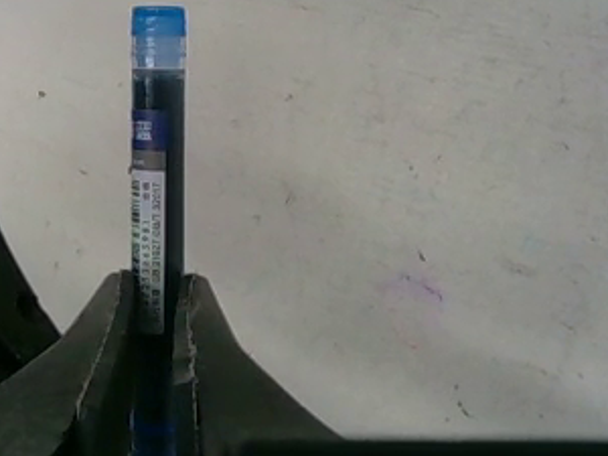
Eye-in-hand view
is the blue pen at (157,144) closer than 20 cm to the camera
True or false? true
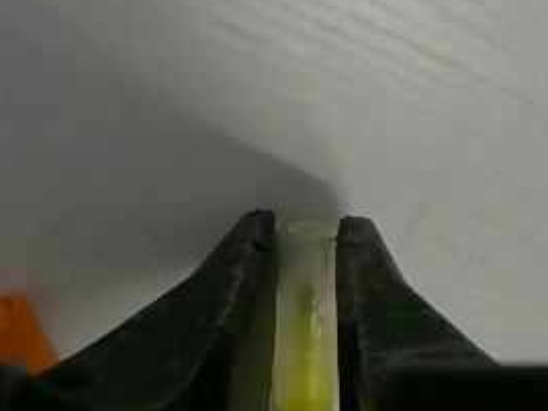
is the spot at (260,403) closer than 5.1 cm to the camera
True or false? false
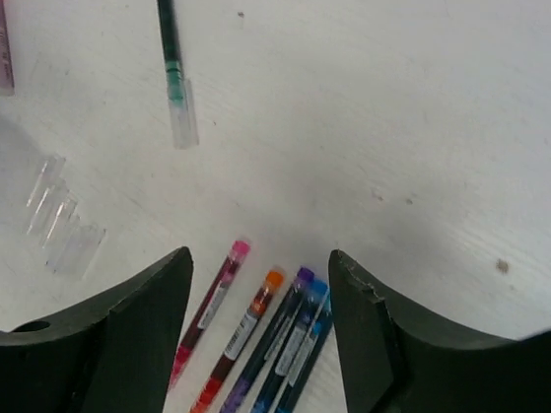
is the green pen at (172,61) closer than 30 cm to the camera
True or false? true
